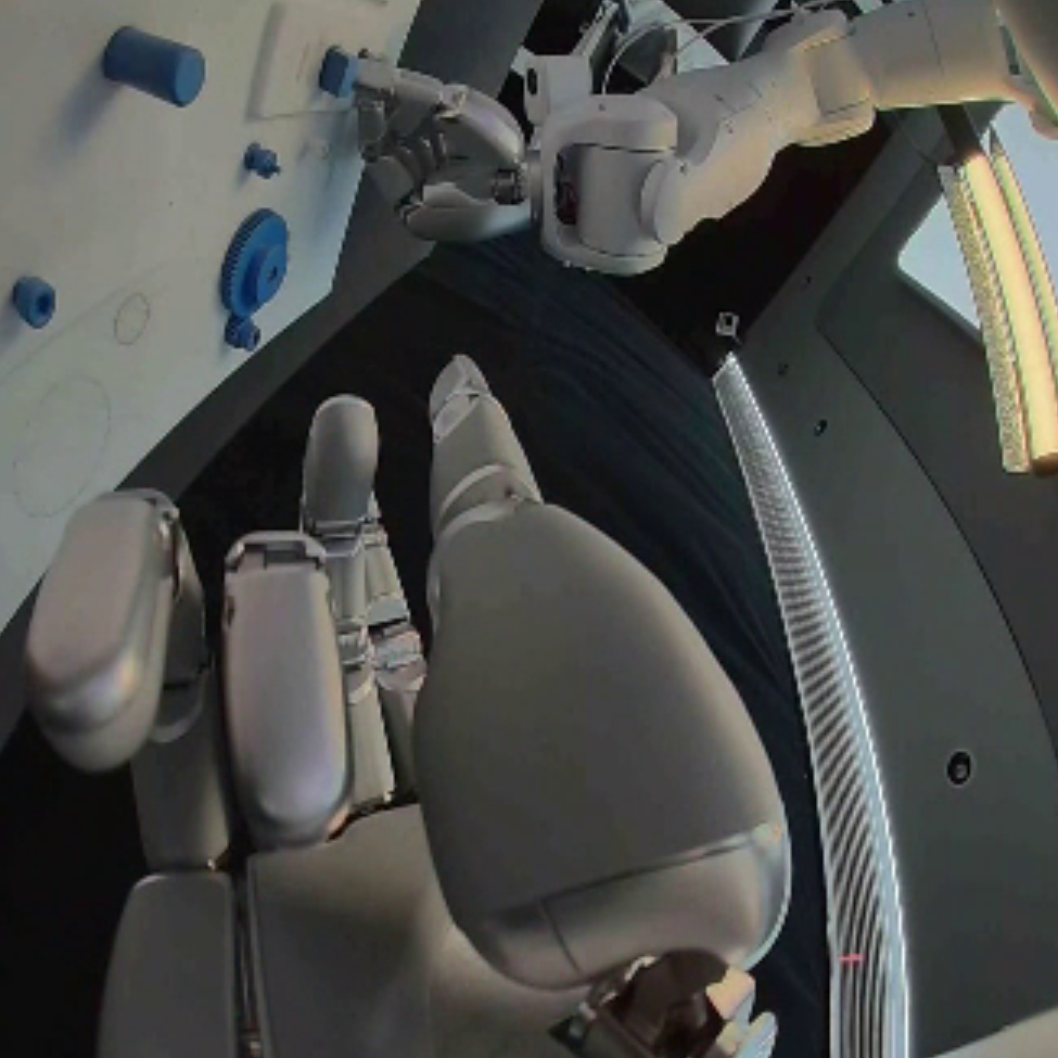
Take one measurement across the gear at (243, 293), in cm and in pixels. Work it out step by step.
Actual size ≈ 7.5 cm
Opposite edges: (225, 336), (276, 216)
Size in the image = sqrt((276 - 225)^2 + (336 - 216)^2) = 130 px
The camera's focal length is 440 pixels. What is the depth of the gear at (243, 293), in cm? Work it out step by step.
Depth = focal length * actual size / size in the image = 440 * 7.5 / 130 = 25.4 cm
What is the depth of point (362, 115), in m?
0.252
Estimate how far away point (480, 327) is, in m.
1.382
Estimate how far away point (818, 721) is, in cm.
122.2
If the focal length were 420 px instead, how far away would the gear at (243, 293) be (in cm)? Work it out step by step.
Depth = focal length * actual size / size in the image = 420 * 7.5 / 130 = 24.2 cm
